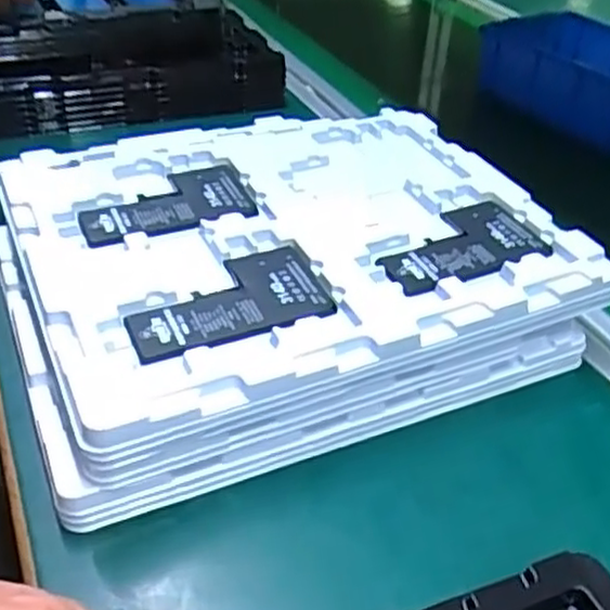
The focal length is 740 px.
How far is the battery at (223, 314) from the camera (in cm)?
35.9
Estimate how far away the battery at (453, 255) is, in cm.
40.7
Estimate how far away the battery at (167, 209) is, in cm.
42.1
